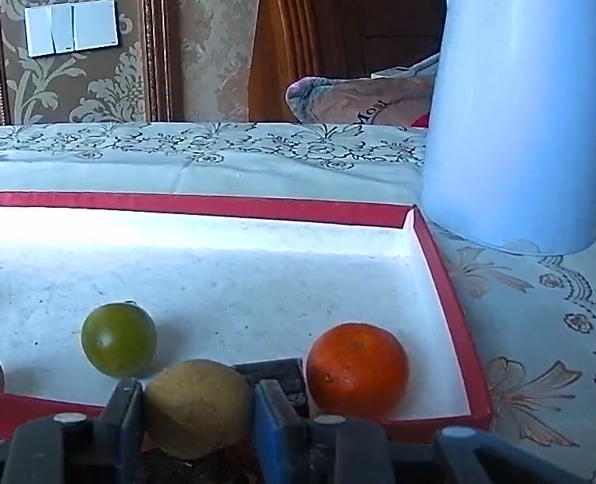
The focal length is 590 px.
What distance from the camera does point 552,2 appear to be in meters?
0.344

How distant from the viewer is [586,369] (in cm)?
27.4

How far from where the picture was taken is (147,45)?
1079 millimetres

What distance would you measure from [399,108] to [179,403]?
104.5cm

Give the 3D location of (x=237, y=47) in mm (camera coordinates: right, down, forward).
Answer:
(-126, -437, 1281)

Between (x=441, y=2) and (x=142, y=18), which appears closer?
(x=142, y=18)

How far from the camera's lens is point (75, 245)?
368 mm

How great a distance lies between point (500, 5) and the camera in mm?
361

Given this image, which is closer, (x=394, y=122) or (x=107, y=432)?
(x=107, y=432)

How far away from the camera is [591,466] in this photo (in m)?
0.213

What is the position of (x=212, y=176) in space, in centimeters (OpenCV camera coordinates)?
(-7.2, -5.6, 49.7)

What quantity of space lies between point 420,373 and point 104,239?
0.715 feet

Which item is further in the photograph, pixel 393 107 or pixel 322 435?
pixel 393 107

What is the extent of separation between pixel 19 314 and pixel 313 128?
17.24 inches

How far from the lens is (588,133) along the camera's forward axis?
1.242ft

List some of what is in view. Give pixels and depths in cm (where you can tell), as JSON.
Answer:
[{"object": "dark block", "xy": [283, 377]}, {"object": "small tan fruit", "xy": [197, 409], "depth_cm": 13.1}, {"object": "pale blue kettle", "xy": [526, 79], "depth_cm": 36.9}, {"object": "round green fruit", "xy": [119, 339], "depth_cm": 24.3}]

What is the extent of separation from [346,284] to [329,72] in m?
1.043

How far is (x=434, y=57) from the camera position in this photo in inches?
60.88
